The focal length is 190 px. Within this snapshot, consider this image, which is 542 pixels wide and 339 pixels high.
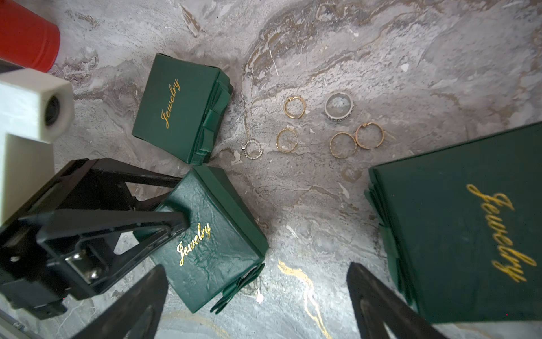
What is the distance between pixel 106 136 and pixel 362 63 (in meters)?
0.34

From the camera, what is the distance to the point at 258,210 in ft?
0.60

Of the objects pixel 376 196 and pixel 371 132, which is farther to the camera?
pixel 371 132

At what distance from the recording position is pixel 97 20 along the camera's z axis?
30.8 centimetres

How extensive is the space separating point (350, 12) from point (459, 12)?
0.07m

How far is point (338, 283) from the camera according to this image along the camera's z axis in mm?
152

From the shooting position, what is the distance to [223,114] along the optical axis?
20.4cm

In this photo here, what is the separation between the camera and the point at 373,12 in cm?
15.8

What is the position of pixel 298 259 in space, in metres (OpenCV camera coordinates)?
(0.033, 0.075, 0.165)

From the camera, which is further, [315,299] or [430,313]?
[315,299]

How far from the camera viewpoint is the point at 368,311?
83mm

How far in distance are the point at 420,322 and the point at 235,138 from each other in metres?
0.17

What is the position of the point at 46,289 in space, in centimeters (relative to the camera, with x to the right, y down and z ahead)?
(-13.6, 7.3, 12.0)

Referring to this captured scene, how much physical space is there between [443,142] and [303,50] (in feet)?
0.43

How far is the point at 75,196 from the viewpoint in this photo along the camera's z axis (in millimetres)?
137

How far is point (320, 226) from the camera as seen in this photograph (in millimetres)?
160

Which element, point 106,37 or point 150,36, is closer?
point 150,36

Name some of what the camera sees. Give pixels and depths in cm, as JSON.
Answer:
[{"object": "table", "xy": [322, 44], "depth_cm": 17.1}, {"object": "held box", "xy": [211, 243], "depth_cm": 14.8}]
